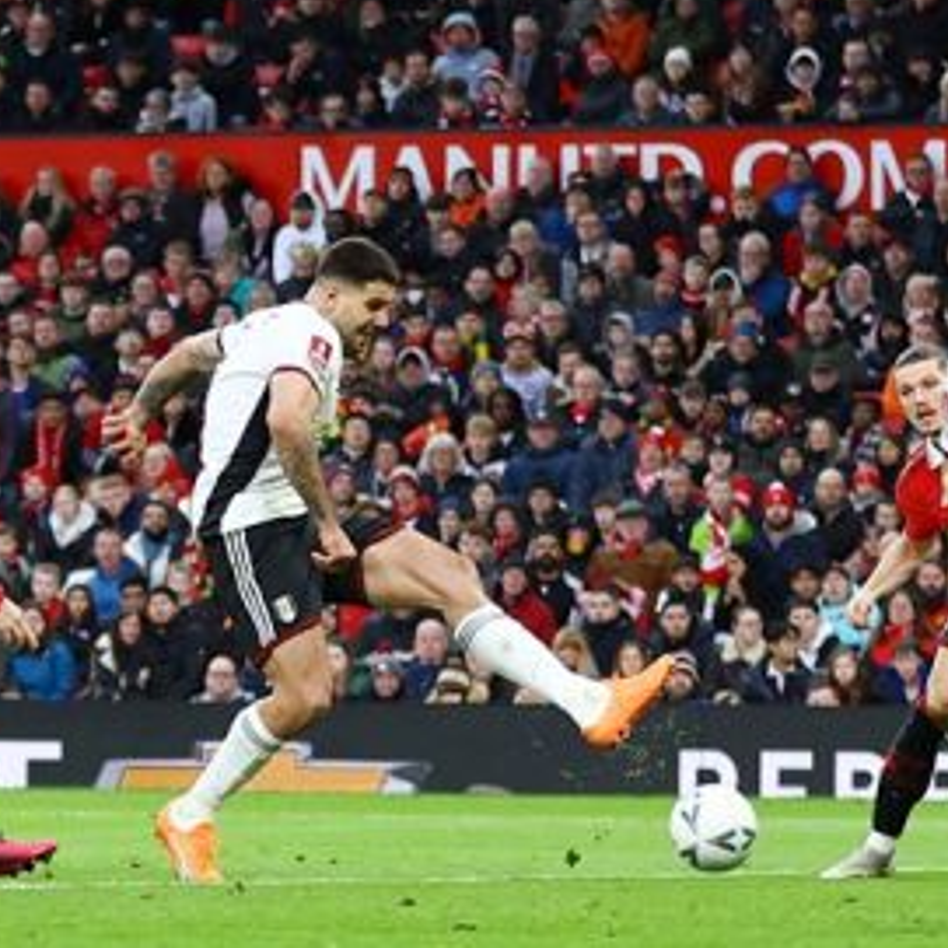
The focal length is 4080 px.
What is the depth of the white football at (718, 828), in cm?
1406.2
